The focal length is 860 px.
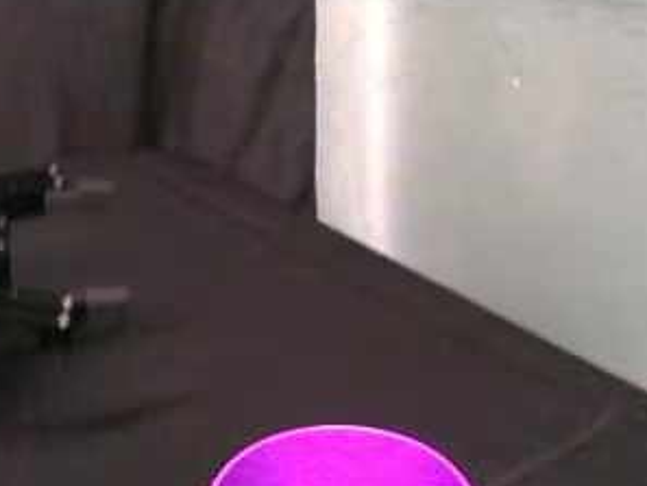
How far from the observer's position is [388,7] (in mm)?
1028

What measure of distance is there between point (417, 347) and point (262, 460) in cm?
37.7

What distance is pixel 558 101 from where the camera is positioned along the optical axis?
84.6 centimetres

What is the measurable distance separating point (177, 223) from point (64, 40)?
0.804ft

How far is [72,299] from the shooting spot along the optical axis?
373 mm

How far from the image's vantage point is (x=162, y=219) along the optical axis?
72.0 centimetres

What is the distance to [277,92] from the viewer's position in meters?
0.940

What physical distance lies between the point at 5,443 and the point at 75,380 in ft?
0.218

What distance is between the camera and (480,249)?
0.991m

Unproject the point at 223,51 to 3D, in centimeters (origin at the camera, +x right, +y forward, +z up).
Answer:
(-10.9, 93.0, 20.8)

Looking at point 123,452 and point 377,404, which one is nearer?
point 123,452

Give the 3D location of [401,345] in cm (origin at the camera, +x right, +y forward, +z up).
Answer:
(4.8, 53.3, -6.3)

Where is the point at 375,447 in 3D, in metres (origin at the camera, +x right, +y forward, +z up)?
(0.010, 0.165, -0.039)

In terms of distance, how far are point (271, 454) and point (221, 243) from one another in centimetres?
52.1

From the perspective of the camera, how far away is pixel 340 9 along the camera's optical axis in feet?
3.633

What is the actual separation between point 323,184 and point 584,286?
0.468 m

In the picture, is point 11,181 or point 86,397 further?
point 86,397

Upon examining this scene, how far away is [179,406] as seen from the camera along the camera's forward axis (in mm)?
466

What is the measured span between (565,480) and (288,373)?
16.5cm

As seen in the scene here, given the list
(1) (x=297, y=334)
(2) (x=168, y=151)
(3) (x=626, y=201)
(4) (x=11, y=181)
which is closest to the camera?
(4) (x=11, y=181)

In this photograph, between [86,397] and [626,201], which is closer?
[86,397]

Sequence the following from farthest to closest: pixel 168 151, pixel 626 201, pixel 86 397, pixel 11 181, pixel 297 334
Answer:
pixel 168 151
pixel 626 201
pixel 297 334
pixel 86 397
pixel 11 181

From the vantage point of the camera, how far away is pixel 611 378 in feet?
1.638
